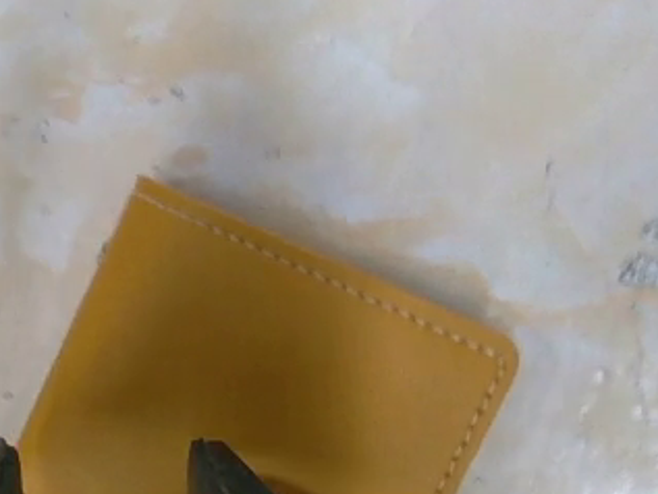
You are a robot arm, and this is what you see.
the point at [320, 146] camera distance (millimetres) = 173
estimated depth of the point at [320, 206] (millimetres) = 173
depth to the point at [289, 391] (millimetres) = 155
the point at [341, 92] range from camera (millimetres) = 174
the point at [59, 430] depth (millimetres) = 158
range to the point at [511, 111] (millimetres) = 172
